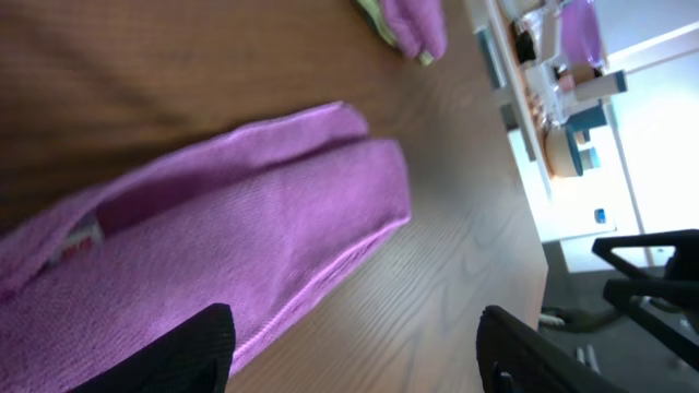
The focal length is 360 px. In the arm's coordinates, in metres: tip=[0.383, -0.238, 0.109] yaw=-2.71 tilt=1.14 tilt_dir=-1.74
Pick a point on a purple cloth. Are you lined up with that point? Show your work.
Purple cloth: pixel (413, 16)
Where the gripper would land if lowered straight down: (151, 329)
Gap right in the image ≈ 0.185 m
Gap up in the image ≈ 0.331 m
Image right, in the arm's axes = (cos(yaw), sin(yaw)) = (cos(-2.71), sin(-2.71)) = (-0.908, -0.418)
Image up, in the arm's axes = (-sin(yaw), cos(yaw)) = (0.418, -0.908)
Move = gap right × image right + gap up × image up = 0.185 × (-0.908, -0.418) + 0.331 × (0.418, -0.908) = (-0.030, -0.378) m
Goal = tip + move = (0.383, -0.238) + (-0.030, -0.378) = (0.353, -0.616) m
Distance to move = √((-0.030)² + (-0.378)²) = 0.379 m
Lined up (within 0.02 m)? 0.379 ≥ 0.02, so no
